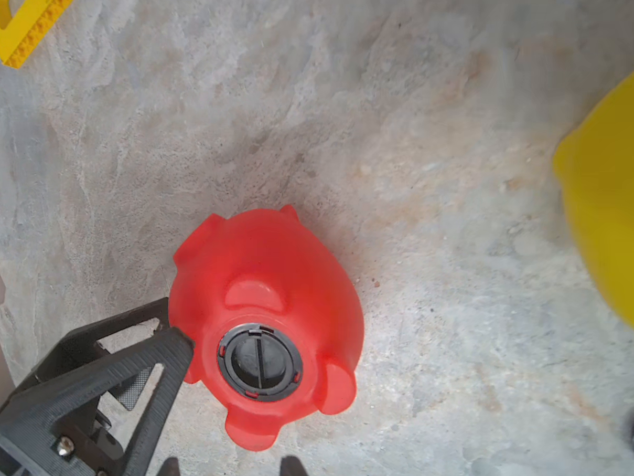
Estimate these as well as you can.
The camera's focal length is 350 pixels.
> Nearer to camera: the surface at (388, 171), or the black plug at pixel (259, 362)?
the black plug at pixel (259, 362)
> Nearer to camera: the surface at (243, 21), or the surface at (189, 442)?
the surface at (243, 21)
> Nearer to camera: the red piggy bank at pixel (276, 276), or the surface at (313, 174)?
the red piggy bank at pixel (276, 276)
> Nearer to camera: the surface at (216, 2), or the surface at (613, 266)?
the surface at (613, 266)
> What distance separates the surface at (255, 276) from the camera? [millimetres] No need to be exact.
~158 millimetres
> How distant is the black plug at pixel (259, 362) from the red piggy bank at pixel (276, 276)? [millimetres] No need to be exact.
~45 millimetres
